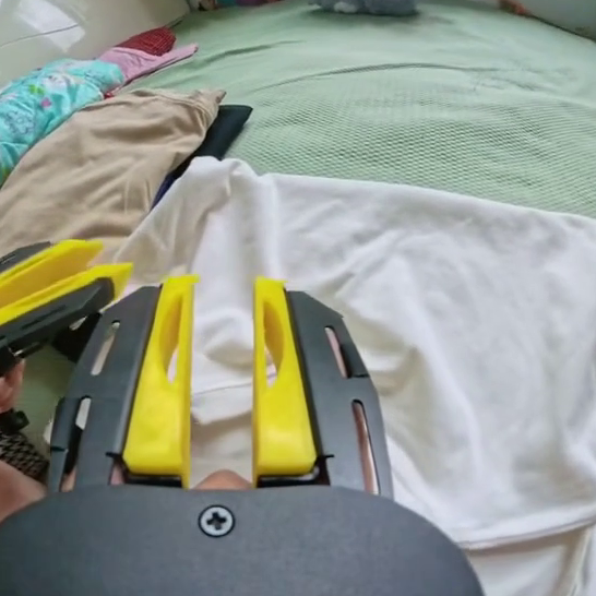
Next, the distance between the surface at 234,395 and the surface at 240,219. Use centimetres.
About 20 cm.
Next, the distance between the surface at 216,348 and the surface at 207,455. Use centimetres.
About 9 cm.
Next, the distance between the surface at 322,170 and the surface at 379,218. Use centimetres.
About 10 cm.
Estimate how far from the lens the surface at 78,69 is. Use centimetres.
About 54 cm.
